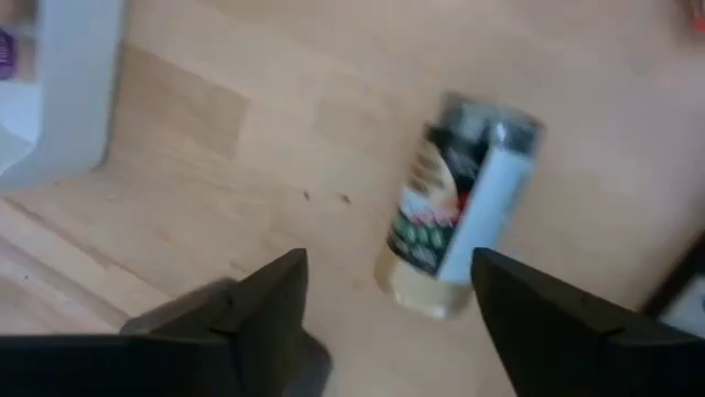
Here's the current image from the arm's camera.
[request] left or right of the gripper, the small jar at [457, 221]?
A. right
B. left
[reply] A
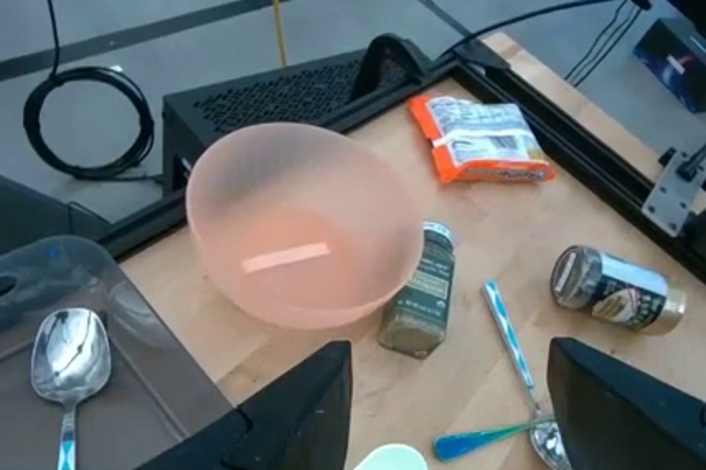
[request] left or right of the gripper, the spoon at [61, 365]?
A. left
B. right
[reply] A
